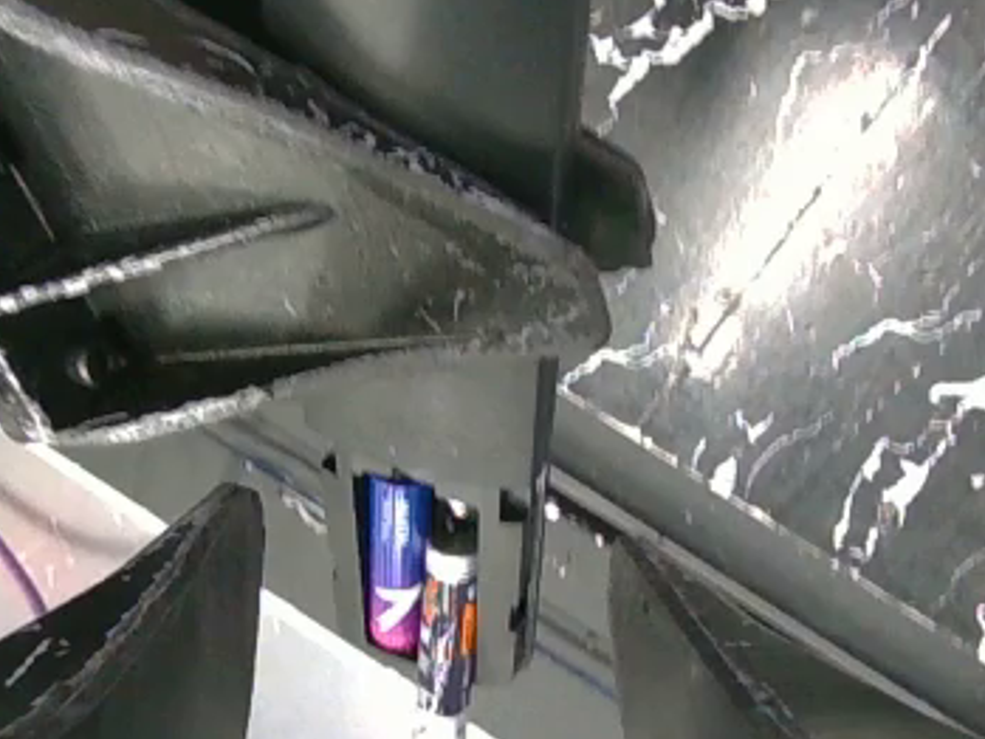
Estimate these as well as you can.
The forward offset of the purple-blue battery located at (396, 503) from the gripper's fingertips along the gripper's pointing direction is 2cm.
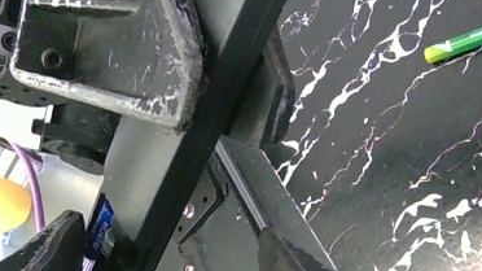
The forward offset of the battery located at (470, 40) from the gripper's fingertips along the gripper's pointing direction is 18cm.
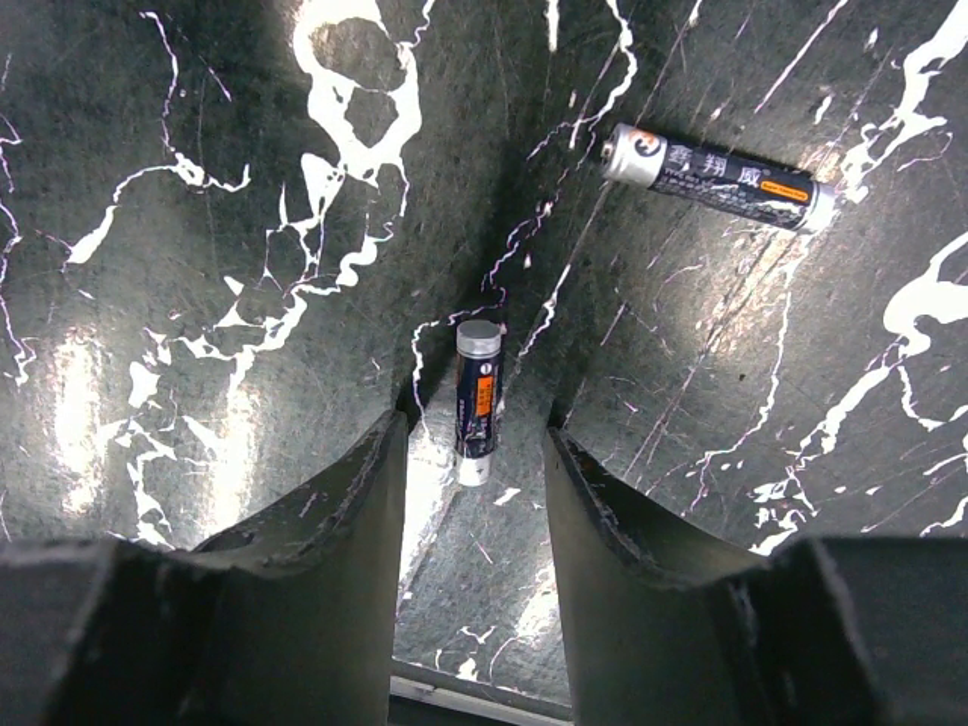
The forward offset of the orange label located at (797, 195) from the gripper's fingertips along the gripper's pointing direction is 1cm.
